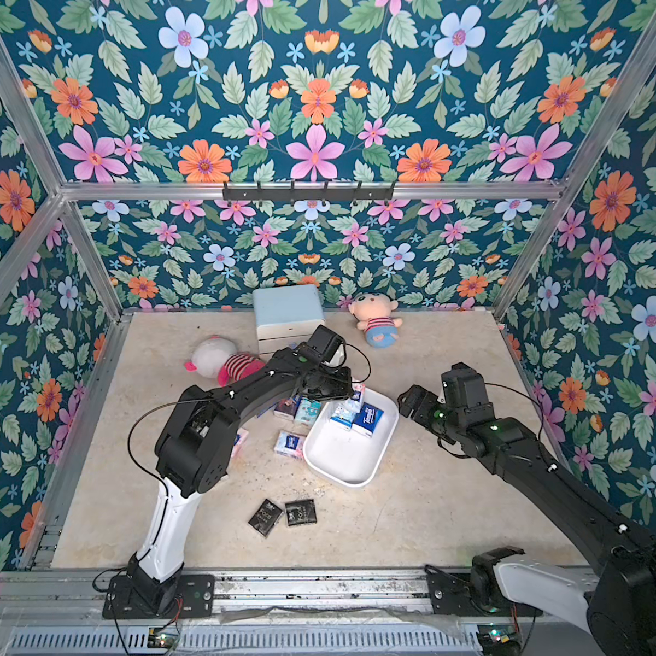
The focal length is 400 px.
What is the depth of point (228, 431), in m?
0.53
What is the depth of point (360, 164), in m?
0.92
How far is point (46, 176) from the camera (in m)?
0.91
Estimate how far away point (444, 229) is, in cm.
105.6
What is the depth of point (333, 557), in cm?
80.1
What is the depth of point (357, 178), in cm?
94.5
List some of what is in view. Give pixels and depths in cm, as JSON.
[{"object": "black packet", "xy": [298, 512], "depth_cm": 83.3}, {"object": "black hook rail", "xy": [259, 194], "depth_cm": 93.9}, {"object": "black packet", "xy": [267, 513], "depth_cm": 83.0}]
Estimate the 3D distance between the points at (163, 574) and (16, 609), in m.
0.35
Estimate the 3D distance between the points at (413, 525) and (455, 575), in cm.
11.5
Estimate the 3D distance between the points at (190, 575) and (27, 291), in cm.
68.7
